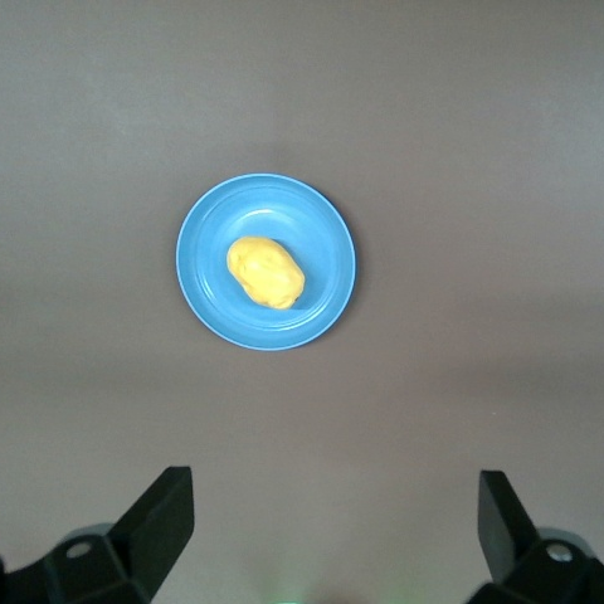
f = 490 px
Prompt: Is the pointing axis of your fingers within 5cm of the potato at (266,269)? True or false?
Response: false

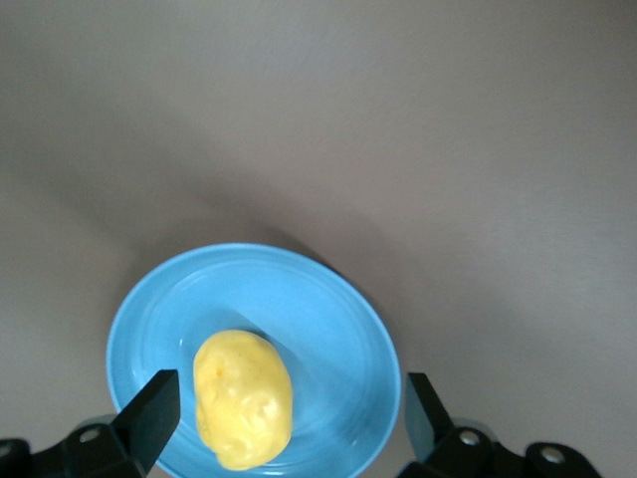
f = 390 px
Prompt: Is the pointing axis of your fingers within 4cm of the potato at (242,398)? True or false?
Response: false

